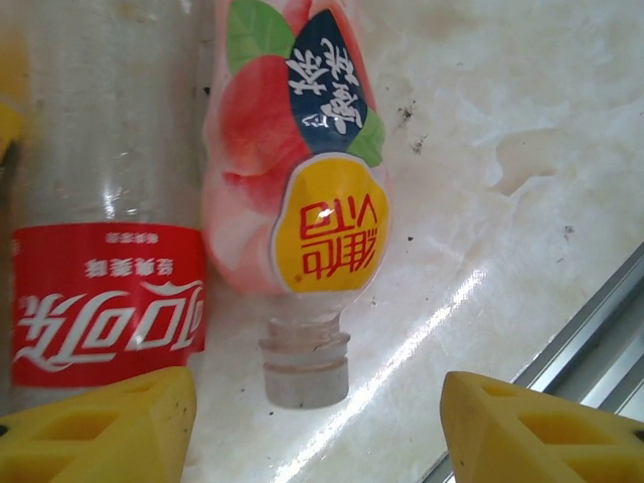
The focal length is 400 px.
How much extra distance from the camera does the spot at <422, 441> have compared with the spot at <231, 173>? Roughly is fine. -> ~6 centimeters
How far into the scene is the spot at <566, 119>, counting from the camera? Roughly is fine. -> ~20 centimeters
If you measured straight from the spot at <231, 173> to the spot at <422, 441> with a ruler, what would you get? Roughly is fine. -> ~15 centimeters
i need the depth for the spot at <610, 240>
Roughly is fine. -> ~20 centimeters
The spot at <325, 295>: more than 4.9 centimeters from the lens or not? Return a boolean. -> True
